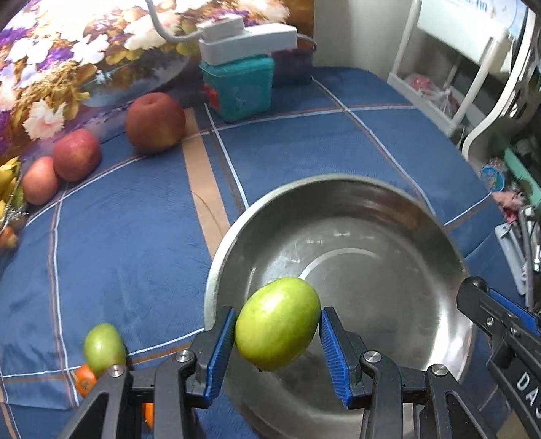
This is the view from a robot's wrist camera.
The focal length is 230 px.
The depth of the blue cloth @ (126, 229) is 204 mm.
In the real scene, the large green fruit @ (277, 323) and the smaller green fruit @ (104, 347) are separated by 136 mm, point to point.
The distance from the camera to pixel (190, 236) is 200 mm.
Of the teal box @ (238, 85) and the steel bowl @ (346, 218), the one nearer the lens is the steel bowl.
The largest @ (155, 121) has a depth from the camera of 224 mm.
